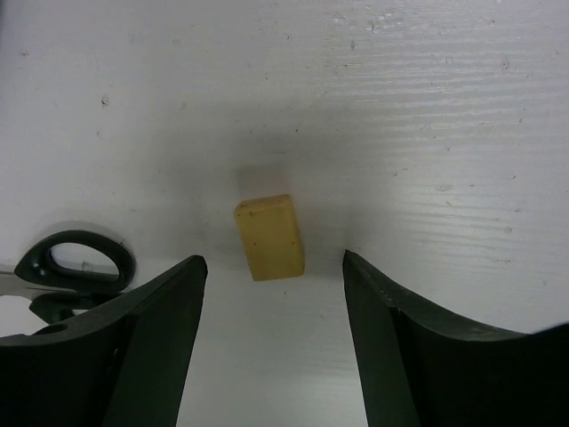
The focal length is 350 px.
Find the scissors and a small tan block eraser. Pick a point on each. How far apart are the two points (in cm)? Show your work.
Scissors: at (58, 289), depth ~ 17.4 cm
Small tan block eraser: at (265, 220), depth ~ 13.7 cm
Offset in the image plane ~ 11.2 cm
Depth offset = 17.4 - 13.7 = 3.7 cm
Straight-line distance = sqrt(offset in the image plane**2 + depth offset**2) = sqrt(11.2**2 + 3.7**2) = 11.8 cm
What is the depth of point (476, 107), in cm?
12.1
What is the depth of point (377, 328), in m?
0.093
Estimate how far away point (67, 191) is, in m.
0.155
